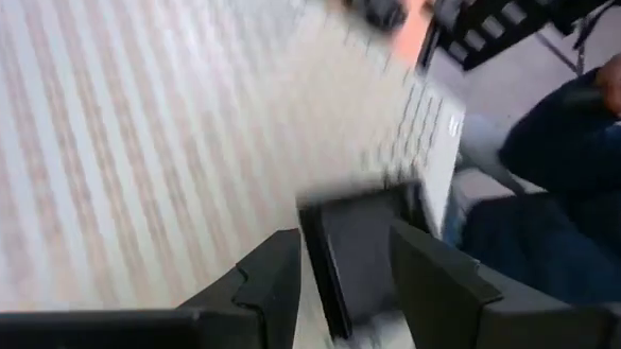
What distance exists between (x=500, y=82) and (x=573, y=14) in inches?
61.42

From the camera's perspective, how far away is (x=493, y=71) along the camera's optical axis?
200.7cm

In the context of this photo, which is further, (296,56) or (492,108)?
(492,108)

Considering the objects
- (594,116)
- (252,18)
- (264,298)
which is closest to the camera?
(264,298)

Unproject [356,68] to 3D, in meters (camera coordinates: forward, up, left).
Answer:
(0.212, 0.066, -0.028)

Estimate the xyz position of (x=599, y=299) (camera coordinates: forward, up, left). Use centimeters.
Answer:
(41.3, -15.2, -35.0)

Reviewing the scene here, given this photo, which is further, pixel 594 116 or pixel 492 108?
pixel 492 108

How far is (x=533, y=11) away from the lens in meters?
0.64

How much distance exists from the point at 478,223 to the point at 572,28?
0.43 meters

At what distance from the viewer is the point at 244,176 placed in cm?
16.4

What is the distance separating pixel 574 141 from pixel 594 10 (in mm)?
321

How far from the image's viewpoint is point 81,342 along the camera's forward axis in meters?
0.04

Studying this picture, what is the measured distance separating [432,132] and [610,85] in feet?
0.97

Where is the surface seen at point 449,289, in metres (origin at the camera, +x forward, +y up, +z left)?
(0.068, -0.023, -0.027)

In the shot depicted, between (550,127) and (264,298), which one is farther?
(550,127)

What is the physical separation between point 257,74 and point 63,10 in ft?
0.29

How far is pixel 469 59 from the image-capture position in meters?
0.78

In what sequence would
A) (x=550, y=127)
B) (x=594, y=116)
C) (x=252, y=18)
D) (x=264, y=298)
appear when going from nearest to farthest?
(x=264, y=298), (x=252, y=18), (x=594, y=116), (x=550, y=127)

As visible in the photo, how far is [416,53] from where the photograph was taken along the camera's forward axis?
46.3 cm

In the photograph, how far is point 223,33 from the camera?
0.18 meters

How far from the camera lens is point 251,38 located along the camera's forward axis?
0.18m

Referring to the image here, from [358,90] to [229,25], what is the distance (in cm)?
8.2

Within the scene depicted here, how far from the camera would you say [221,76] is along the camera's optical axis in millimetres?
171
